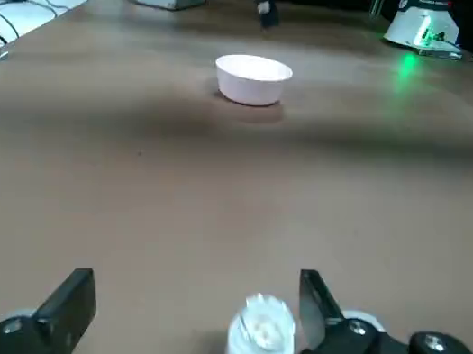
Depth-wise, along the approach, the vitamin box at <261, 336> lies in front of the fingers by 0.3 inches.
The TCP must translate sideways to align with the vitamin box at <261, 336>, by 1.1 inches right.
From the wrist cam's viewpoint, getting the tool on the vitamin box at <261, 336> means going down.
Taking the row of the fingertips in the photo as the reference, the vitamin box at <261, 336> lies below it.
